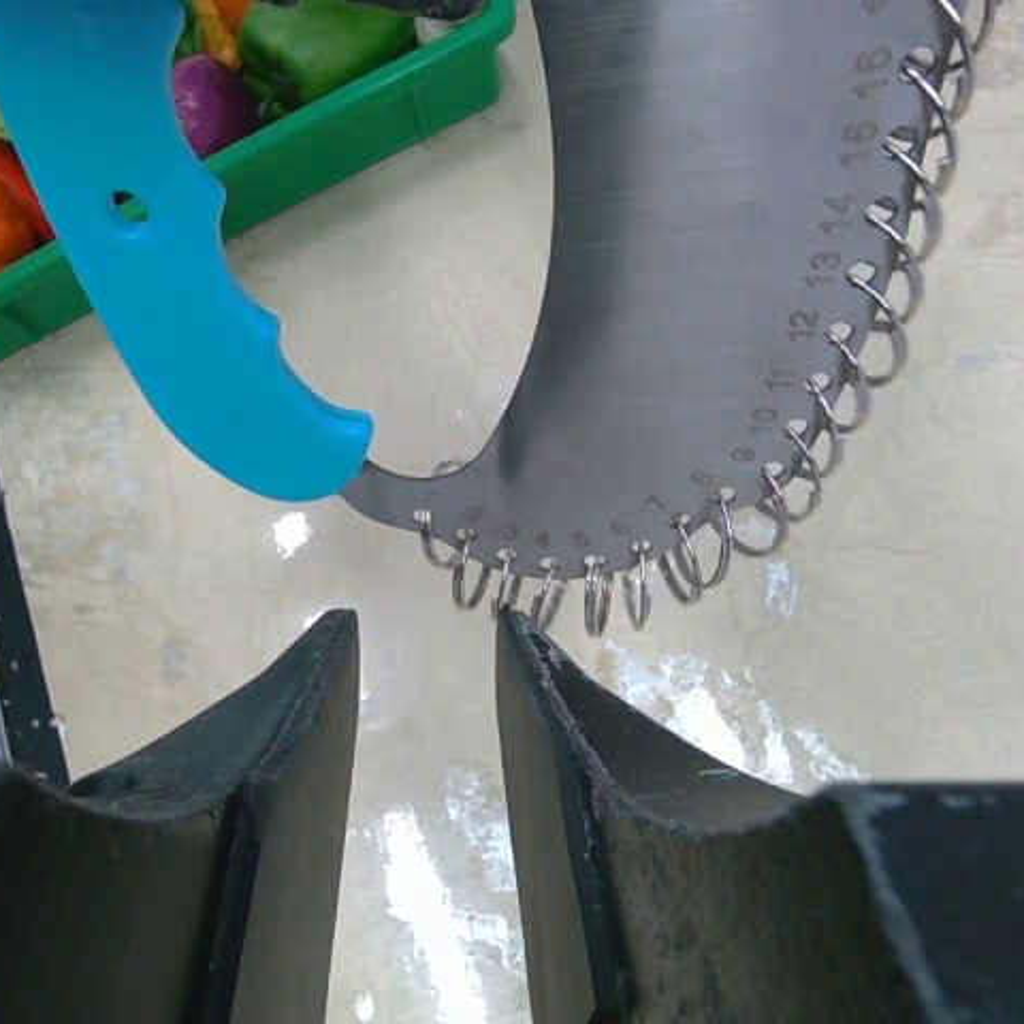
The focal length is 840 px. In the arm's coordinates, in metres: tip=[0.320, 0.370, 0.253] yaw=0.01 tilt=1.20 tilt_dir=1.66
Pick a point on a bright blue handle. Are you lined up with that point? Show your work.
Bright blue handle: pixel (80, 69)
Where the gripper would land if lowered vertically: (543, 728)
Error right in the picture ≈ -0.026 m
Error up in the picture ≈ 0.057 m
Picture right, in the arm's axes = (cos(yaw), sin(yaw)) = (cos(0.01), sin(0.01)) = (1.000, 0.010)
Picture up, in the arm's axes = (-sin(yaw), cos(yaw)) = (-0.010, 1.000)
Move = error right × picture right + error up × picture up = -0.026 × (1.000, 0.010) + 0.057 × (-0.010, 1.000) = (-0.027, 0.057) m
New position = tip + move = (0.320, 0.370) + (-0.027, 0.057) = (0.293, 0.427) m
Length of the move = √((-0.027)² + 0.057²) = 0.063 m
Lined up (within 0.02 m)? 0.063 ≥ 0.02, so no
